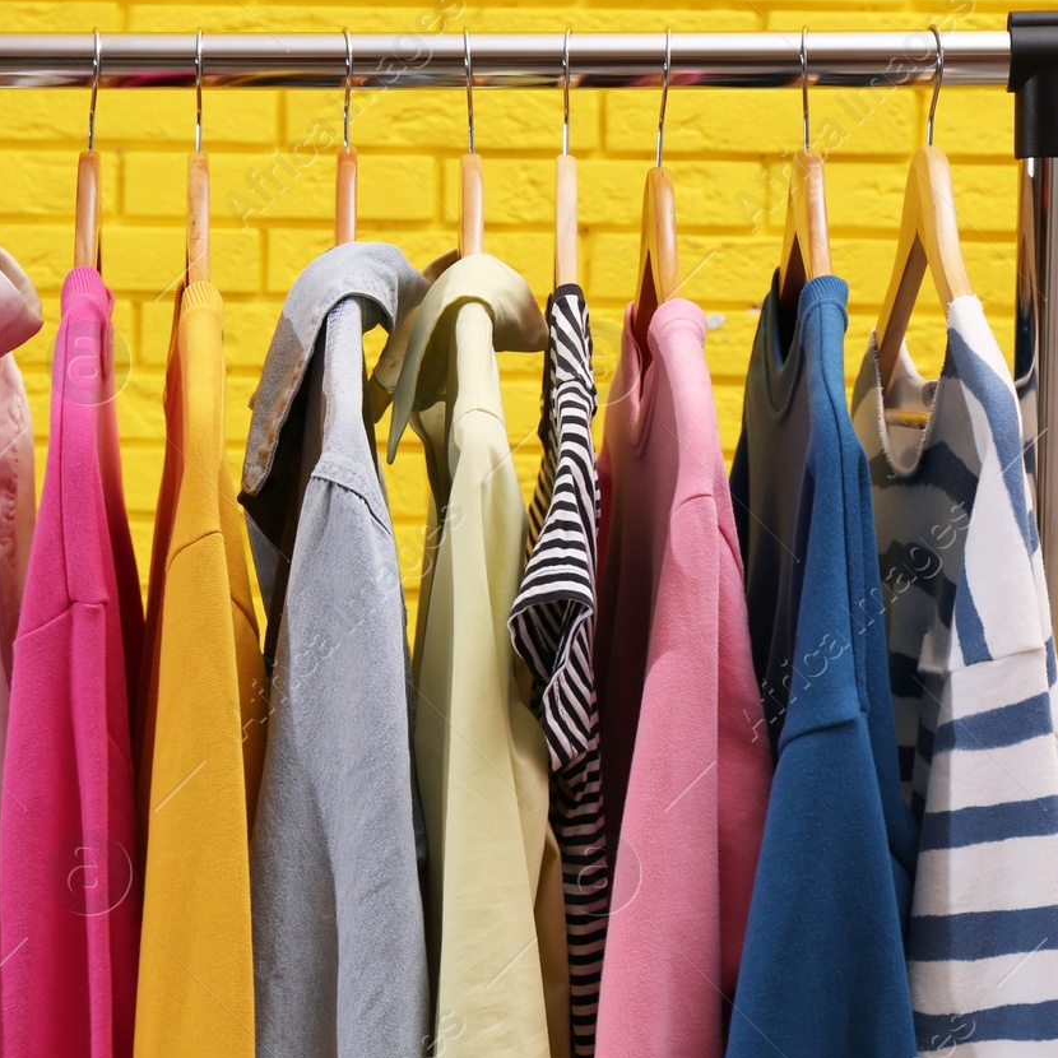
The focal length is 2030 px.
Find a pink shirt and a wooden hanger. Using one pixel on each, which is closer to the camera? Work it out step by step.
Pink shirt: pixel (667, 815), depth ≈ 102.9 cm
Wooden hanger: pixel (922, 241), depth ≈ 114.0 cm
Comparison: 102.9 < 114.0
Closer: pink shirt
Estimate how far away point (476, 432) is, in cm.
106.8
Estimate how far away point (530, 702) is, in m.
1.068
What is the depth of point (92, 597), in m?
1.052
